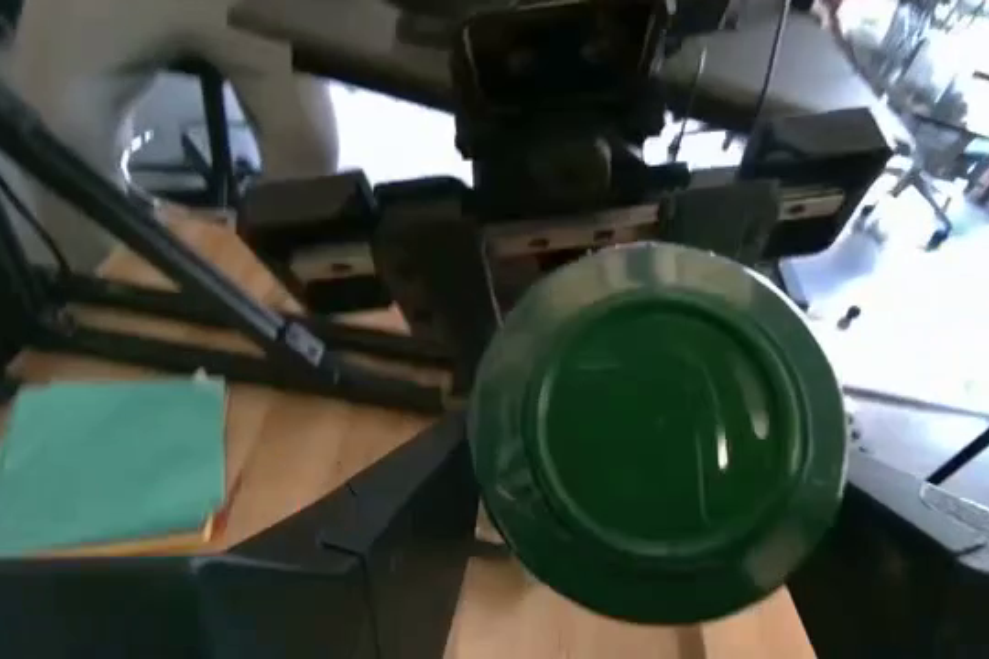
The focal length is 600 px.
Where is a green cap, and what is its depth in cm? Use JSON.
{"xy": [656, 420], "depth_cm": 6.8}
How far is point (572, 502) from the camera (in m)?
0.066
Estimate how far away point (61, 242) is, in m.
0.465
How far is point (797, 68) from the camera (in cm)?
77.7
